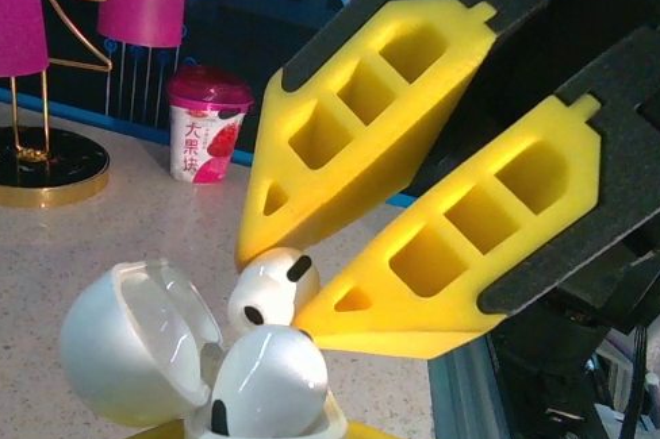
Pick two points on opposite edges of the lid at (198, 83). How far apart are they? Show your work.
Physical span ~ 8.3 cm
Endpoints: (170, 79), (249, 90)
Span in pixels = sqrt((249 - 170)**2 + (90 - 79)**2) = 80 px
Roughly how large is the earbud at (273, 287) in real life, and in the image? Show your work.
Physical span ~ 2.0 cm
Endpoints: (237, 330), (303, 254)
Span in pixels = sqrt((303 - 237)**2 + (330 - 254)**2) = 101 px
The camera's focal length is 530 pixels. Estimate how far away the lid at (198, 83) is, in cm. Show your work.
Distance from the camera = focal length * physical span / span in pixels = 530 * 8.3 / 80 = 55.0 cm
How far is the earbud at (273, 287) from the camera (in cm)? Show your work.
Distance from the camera = focal length * physical span / span in pixels = 530 * 2.0 / 101 = 10.5 cm
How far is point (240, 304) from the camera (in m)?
0.095
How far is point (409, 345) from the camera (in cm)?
10.0
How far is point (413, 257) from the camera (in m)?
0.100
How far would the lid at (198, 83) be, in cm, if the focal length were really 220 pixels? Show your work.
Distance from the camera = focal length * physical span / span in pixels = 220 * 8.3 / 80 = 22.8 cm
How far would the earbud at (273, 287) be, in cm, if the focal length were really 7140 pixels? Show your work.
Distance from the camera = focal length * physical span / span in pixels = 7140 * 2.0 / 101 = 141.4 cm
